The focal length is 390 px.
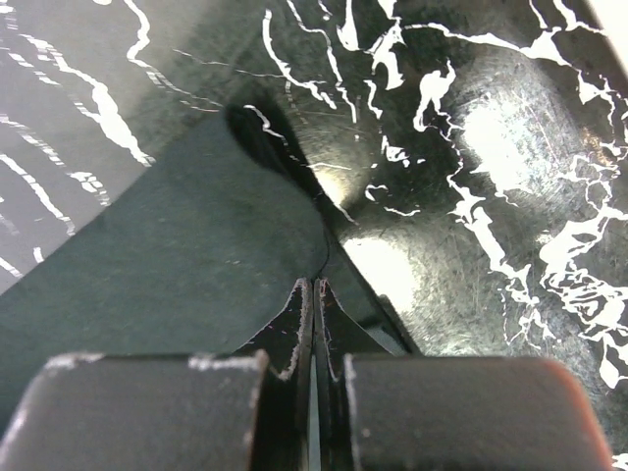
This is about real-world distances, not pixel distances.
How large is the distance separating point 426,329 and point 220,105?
0.134m

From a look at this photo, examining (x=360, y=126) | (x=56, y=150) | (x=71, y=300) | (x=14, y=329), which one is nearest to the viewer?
(x=360, y=126)

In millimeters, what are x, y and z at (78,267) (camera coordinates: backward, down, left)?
(-217, 16, 137)

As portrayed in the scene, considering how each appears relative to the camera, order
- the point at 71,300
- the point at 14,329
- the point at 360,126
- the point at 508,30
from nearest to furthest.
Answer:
the point at 508,30
the point at 360,126
the point at 71,300
the point at 14,329

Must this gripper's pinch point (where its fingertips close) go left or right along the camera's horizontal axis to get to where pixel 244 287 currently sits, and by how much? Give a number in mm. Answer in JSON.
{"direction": "left", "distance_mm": 35}

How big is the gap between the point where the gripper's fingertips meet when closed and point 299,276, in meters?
0.032

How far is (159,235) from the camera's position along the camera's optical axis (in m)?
0.191

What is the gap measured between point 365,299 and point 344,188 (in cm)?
5.3

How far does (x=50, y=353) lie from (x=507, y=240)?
0.285 meters

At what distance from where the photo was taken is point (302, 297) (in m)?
0.124

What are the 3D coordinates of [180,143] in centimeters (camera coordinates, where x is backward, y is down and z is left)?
(-16.6, -4.2, 6.0)

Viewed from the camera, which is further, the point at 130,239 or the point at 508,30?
the point at 130,239

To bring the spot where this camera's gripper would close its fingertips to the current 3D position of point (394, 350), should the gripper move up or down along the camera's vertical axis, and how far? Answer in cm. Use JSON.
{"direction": "down", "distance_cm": 3.4}

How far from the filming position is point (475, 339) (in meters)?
0.174

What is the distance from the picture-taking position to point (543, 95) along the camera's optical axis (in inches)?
4.94

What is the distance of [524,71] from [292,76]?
0.079 m

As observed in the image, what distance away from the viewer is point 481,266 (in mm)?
158

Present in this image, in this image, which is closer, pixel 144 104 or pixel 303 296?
pixel 303 296

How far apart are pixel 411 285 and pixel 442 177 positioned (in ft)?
0.165

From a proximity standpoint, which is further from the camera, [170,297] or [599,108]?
[170,297]

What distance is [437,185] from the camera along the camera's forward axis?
0.484 feet

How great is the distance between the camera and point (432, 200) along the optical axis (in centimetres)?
15.1

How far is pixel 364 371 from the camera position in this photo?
34mm

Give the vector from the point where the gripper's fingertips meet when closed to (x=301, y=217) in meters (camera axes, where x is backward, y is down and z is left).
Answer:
(-0.016, -0.029, 0.005)

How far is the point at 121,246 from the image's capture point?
0.202 metres

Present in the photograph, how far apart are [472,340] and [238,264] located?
4.52 inches

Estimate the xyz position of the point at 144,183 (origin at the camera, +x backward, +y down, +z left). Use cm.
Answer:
(-18.0, -2.6, 8.2)
